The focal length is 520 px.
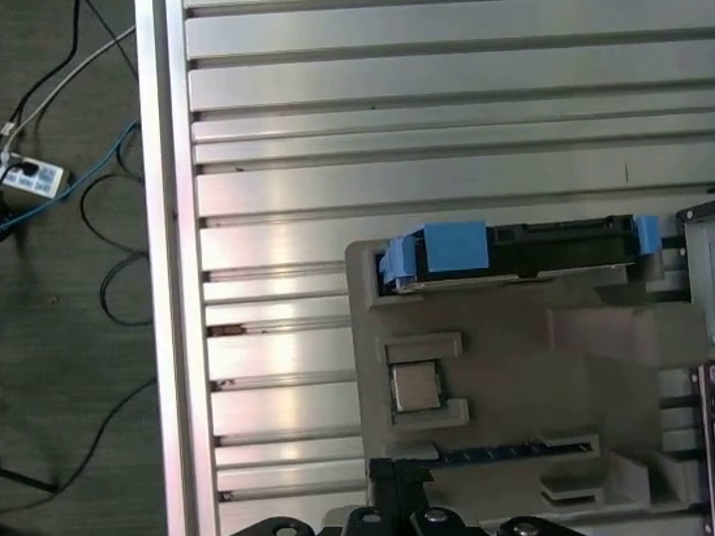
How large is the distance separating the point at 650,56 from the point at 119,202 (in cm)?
114.9

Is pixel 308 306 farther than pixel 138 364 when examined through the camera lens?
No

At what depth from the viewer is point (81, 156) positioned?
4.060ft

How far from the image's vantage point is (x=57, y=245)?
1.214 m

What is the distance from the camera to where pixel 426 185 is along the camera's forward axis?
0.387 m

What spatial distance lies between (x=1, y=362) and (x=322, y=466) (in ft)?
3.759

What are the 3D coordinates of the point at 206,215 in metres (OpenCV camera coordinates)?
(-0.111, -0.039, 0.382)

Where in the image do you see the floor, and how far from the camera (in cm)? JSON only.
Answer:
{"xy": [39, 225], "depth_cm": 121.7}

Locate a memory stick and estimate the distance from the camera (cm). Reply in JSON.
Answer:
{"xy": [508, 452], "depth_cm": 35.2}

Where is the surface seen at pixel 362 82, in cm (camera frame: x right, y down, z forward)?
(0.4, -13.9, 39.2)

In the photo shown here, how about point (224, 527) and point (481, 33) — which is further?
point (481, 33)

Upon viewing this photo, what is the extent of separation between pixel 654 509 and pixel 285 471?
25.1 centimetres

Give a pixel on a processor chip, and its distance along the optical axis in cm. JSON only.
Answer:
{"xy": [416, 387], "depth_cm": 35.7}

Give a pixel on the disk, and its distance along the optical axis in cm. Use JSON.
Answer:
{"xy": [561, 243], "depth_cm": 22.6}

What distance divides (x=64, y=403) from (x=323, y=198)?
3.600ft

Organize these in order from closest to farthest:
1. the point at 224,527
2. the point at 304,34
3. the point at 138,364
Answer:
the point at 224,527 < the point at 304,34 < the point at 138,364

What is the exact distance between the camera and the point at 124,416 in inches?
46.70

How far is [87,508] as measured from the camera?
3.839 feet

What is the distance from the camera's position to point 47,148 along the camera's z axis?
1235mm

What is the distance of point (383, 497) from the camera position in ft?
0.428

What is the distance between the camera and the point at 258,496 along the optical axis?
0.370 meters
